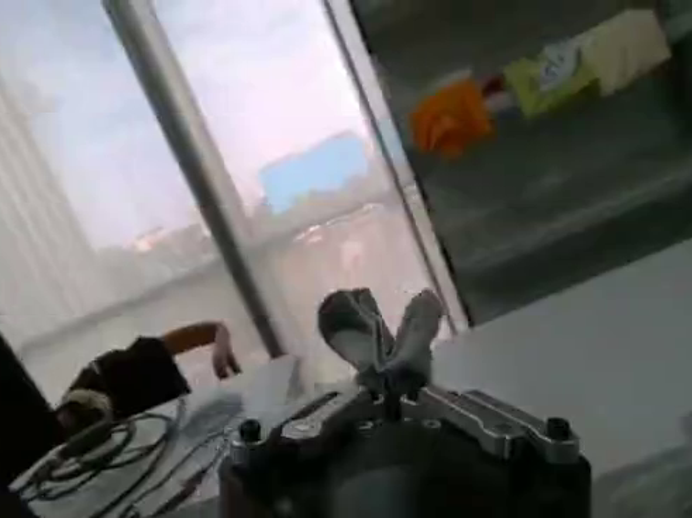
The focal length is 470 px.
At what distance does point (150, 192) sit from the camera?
5.995ft

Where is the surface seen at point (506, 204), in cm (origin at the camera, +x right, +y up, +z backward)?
(54.3, 18.3, -155.4)

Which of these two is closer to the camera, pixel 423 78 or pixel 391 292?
pixel 423 78

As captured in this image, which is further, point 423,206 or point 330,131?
point 330,131

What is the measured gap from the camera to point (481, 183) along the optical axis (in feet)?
5.068

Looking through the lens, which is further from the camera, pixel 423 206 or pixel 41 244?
pixel 41 244

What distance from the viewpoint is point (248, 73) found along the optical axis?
171.3 centimetres

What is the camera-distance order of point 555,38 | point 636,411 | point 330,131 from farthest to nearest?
point 330,131 > point 555,38 > point 636,411

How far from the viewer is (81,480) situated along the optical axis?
0.719 meters

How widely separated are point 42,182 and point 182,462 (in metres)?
1.610

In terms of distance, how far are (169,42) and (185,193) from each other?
0.543 metres

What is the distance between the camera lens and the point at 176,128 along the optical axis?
1.763 metres

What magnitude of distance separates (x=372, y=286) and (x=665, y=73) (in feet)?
4.001

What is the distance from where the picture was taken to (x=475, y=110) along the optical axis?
1.136 m

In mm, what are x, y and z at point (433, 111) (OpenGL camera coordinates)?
(215, 362, -1140)

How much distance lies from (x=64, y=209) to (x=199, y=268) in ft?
1.865

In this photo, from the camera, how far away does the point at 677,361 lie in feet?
1.427

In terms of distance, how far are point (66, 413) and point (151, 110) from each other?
1.089 meters

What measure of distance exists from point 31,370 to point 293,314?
45.18 inches

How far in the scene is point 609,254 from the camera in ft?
5.042

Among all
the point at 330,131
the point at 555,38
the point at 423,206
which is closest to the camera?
the point at 423,206

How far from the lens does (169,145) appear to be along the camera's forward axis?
178.0 centimetres

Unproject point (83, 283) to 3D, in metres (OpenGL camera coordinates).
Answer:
(-1.062, -0.100, -1.908)
